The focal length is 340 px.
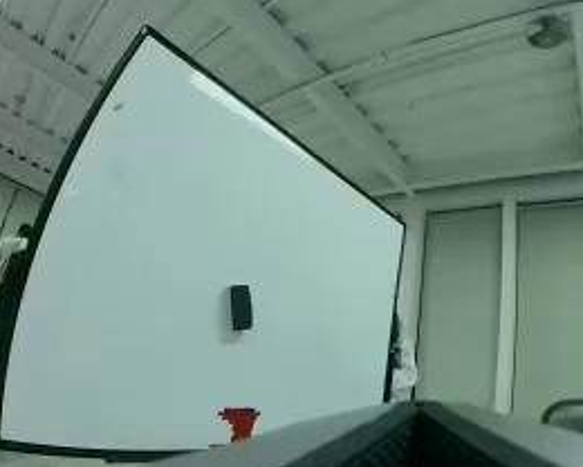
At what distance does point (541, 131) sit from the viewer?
177.1 centimetres

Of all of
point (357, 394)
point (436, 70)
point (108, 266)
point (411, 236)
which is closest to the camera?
point (108, 266)

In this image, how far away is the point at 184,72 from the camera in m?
0.75

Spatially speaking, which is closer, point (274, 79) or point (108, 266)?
point (108, 266)

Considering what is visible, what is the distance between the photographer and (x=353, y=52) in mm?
1844

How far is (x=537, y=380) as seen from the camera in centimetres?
163.9

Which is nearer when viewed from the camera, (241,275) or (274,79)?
(241,275)

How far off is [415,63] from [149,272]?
1.77 m

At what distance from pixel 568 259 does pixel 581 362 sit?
72.0cm

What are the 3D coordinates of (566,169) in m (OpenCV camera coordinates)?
(1.796, -0.467, 1.742)

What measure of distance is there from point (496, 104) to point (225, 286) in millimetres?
1912

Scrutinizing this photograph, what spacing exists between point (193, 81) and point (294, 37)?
55.17 inches

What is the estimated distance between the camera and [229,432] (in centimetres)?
73.3

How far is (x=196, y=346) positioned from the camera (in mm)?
722

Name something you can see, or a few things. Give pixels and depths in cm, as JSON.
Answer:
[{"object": "eraser", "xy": [241, 308], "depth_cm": 76.5}]

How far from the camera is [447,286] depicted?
2.34m

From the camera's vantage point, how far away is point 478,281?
7.105 feet

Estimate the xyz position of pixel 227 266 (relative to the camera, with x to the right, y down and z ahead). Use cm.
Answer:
(-14.3, 7.1, 79.1)
